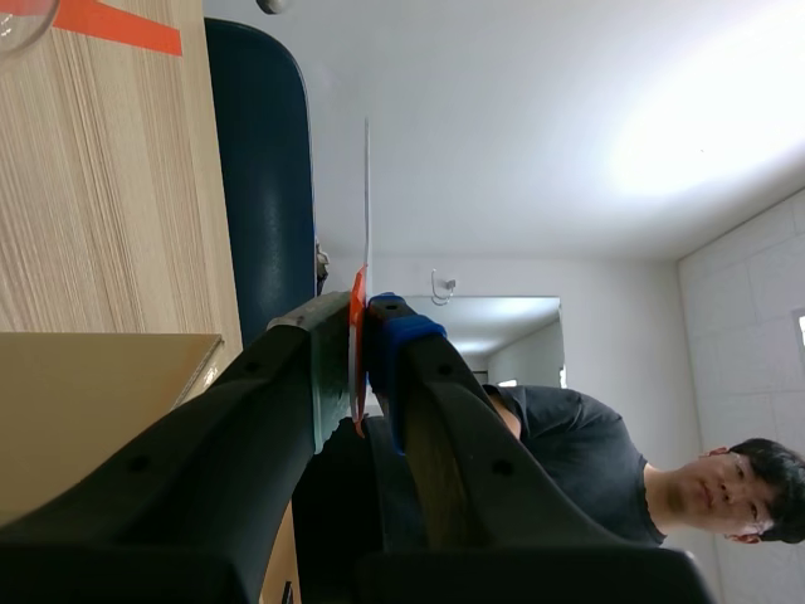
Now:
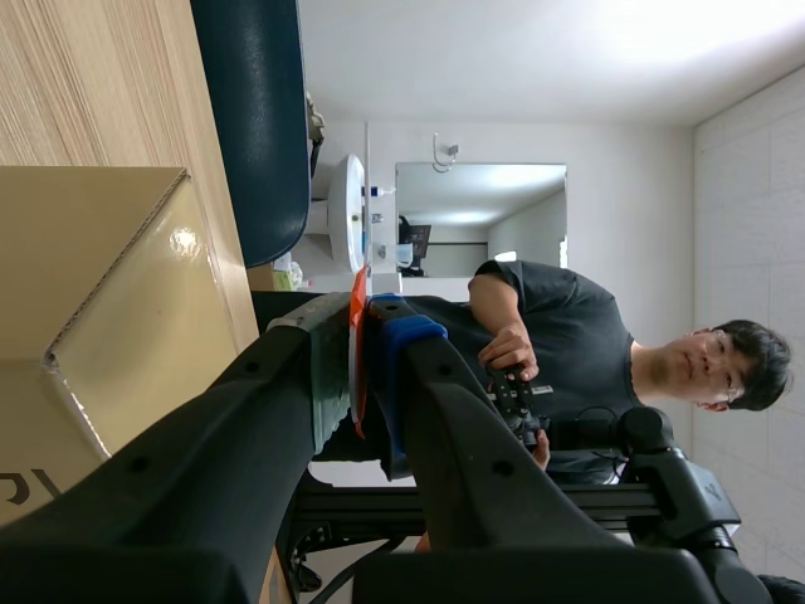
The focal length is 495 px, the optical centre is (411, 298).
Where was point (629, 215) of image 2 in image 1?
[625, 344]
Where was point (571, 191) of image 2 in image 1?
[566, 322]
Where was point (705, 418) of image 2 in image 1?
[733, 557]
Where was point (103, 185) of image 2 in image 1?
[152, 352]
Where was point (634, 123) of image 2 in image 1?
[621, 258]
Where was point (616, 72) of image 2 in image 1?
[599, 214]
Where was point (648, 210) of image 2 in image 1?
[643, 339]
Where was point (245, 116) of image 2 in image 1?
[261, 265]
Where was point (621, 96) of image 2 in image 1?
[606, 234]
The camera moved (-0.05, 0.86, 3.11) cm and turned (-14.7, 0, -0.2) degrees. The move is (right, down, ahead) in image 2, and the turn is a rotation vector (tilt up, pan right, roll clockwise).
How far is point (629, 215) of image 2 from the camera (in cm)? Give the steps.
Match in image 1: (625, 344)
Lens distortion: small
With the camera's turn undone = (625, 344) rotated by (14.7, 0, 0.2) degrees = (627, 217)
Shift in x = 627 - 629 = -2 px, too small to triangulate
Depth by eye ≈ 262.7 cm
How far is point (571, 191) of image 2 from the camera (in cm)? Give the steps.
Match in image 1: (566, 322)
Lens distortion: small
With the camera's turn undone = (566, 322) rotated by (14.7, 0, 0.2) degrees = (569, 194)
Shift in y = 194 - 191 = 3 px, too small to triangulate
Depth by eye ≈ 262.8 cm
